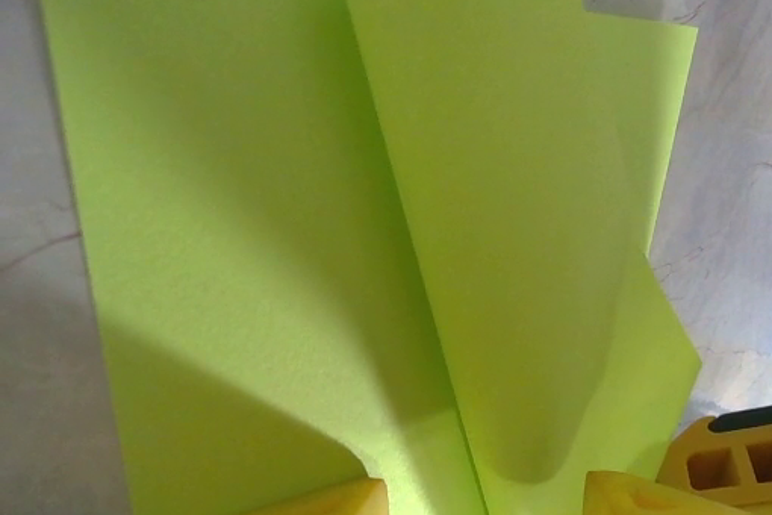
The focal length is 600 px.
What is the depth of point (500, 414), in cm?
9.6
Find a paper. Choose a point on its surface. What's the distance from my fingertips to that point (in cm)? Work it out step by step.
Where the fingertips would meet: pixel (480, 504), depth ≈ 9.3 cm
Paper: pixel (242, 246), depth ≈ 6.4 cm
Forward = object depth - fingertip depth = 6.4 - 9.3 = -2.9 cm
Right of the fingertips ≈ -2.6 cm
Down from the fingertips ≈ -3.9 cm
Distance = √(forward² + right² + down²) = √((-2.9)² + (-2.6)² + (-3.9)²) = 5.5 cm
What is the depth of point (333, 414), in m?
0.081
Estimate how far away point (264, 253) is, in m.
0.066
